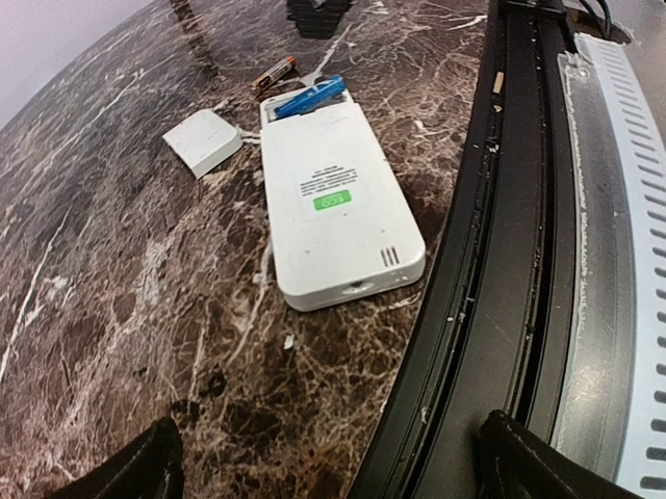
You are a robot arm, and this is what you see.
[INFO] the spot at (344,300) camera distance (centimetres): 13.2
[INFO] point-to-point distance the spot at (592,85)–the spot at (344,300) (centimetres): 22.1
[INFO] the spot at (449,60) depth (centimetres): 21.7
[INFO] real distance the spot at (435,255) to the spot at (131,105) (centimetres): 29.8
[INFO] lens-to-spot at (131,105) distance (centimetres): 28.0
